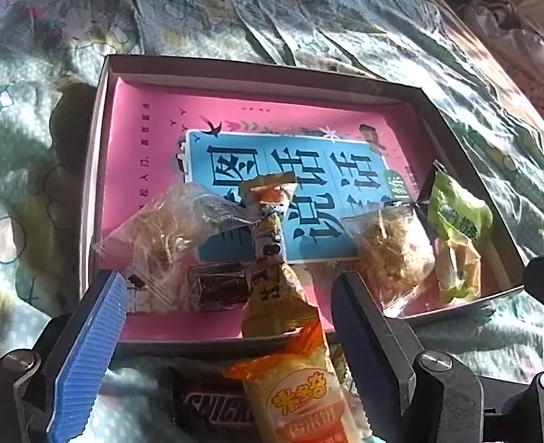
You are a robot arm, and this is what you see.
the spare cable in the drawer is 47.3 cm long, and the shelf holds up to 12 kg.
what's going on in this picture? a gripper is reaching over a shallow box with several small wrapped items in it, set on a patterned cloth.
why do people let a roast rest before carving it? resting lets the juices settle so less runs out when it's cut.
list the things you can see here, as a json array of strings ["shallow pink box", "orange packet", "gold wrapper", "clear plastic wrappers", "green wrapper", "small dark packet", "patterned cloth", "gripper fingers"]
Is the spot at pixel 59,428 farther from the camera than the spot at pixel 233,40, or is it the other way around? the spot at pixel 233,40
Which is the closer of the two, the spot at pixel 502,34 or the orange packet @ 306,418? the orange packet @ 306,418
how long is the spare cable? 47.3 cm
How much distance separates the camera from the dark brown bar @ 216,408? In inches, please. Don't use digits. seven inches
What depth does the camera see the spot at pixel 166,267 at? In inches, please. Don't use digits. eight inches
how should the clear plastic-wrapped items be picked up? gently, with a light pinch
